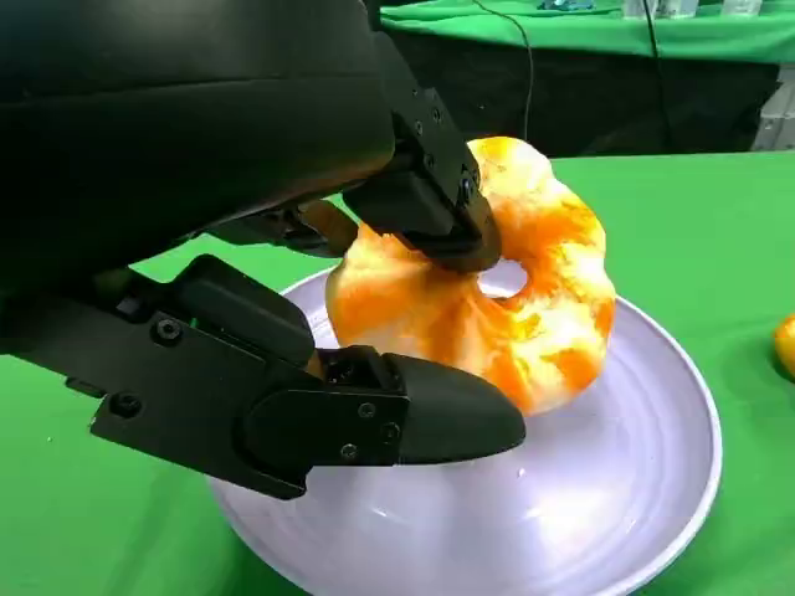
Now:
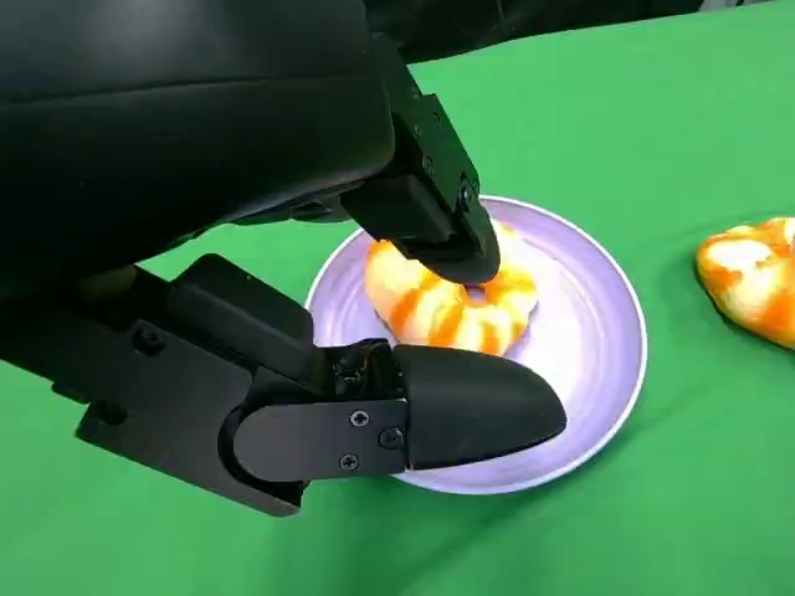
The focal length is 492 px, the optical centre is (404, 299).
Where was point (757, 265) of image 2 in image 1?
out of view
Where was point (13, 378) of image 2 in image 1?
out of view
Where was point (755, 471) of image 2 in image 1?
out of view
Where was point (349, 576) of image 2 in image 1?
out of view
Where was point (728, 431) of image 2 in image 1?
out of view
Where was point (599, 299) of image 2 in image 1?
[642, 373]
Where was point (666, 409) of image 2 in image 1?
[769, 539]
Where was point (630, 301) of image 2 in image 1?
[688, 369]
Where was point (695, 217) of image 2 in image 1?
[762, 307]
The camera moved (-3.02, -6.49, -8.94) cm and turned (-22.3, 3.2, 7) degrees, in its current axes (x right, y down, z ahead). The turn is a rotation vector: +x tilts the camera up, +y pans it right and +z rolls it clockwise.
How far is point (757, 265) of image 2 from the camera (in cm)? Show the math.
Same point in image 1: out of view, so can't triangulate
Depth ~ 28.3 cm
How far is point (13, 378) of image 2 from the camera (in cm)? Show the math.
Same point in image 1: out of view, so can't triangulate
Depth ~ 32.0 cm
